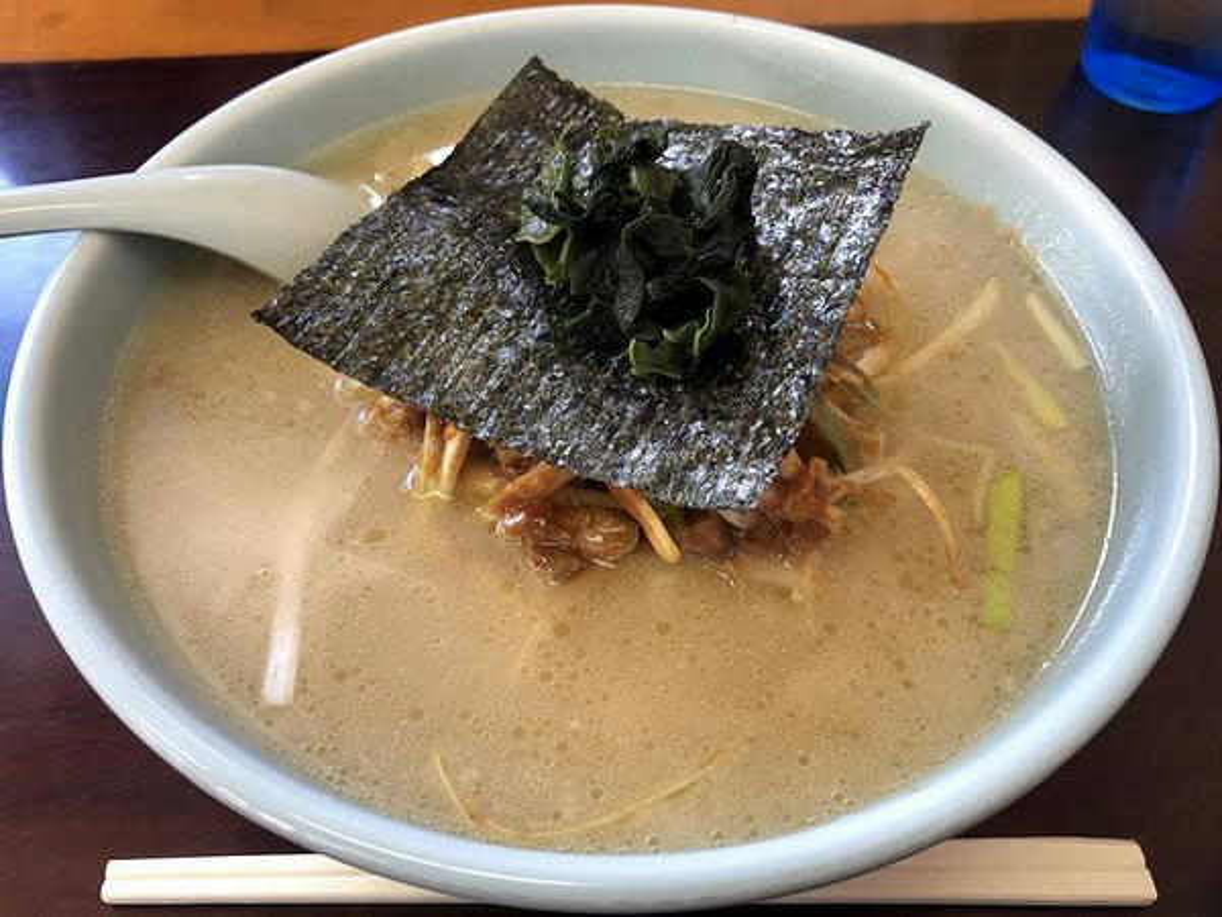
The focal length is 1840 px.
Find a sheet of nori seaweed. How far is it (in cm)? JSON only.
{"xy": [536, 365], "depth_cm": 34.4}
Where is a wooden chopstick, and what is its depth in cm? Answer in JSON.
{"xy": [884, 887], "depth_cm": 31.5}
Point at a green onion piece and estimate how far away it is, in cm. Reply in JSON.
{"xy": [1003, 549], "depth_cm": 34.9}
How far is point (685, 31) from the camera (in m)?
0.438
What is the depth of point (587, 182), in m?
0.344
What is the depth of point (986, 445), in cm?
36.7
